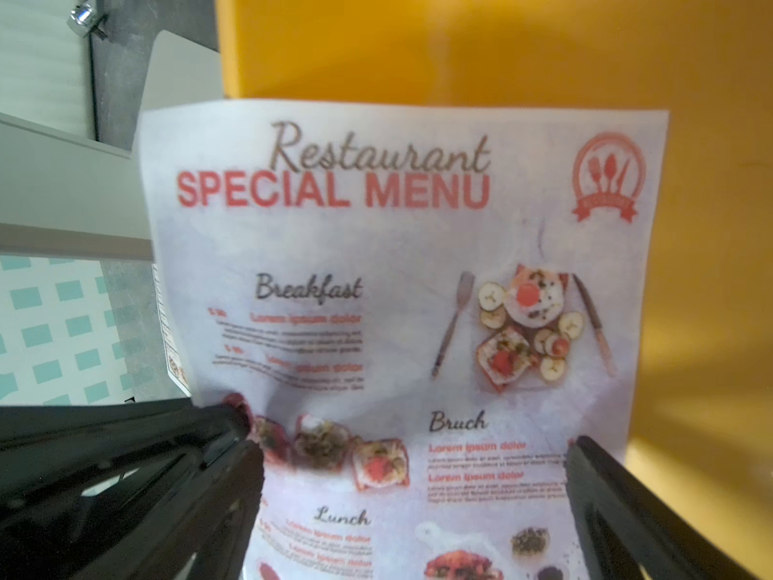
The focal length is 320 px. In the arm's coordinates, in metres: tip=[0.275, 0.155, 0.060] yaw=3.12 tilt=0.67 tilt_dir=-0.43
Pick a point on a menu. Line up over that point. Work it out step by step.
Menu: pixel (403, 258)
Spot straight below the gripper: (427, 453)
Error right in the picture ≈ -0.005 m
Error up in the picture ≈ 0.056 m
Picture right, in the arm's axes = (cos(yaw), sin(yaw)) = (cos(3.12), sin(3.12)) = (-1.000, 0.022)
Picture up, in the arm's axes = (-sin(yaw), cos(yaw)) = (-0.022, -1.000)
Move = error right × picture right + error up × picture up = -0.005 × (-1.000, 0.022) + 0.056 × (-0.022, -1.000) = (0.004, -0.056) m
Target = tip + move = (0.275, 0.155) + (0.004, -0.056) = (0.279, 0.099) m
Distance to move = √(0.004² + (-0.056)²) = 0.056 m
Already lined up (within 0.02 m)? 0.056 ≥ 0.02, so no
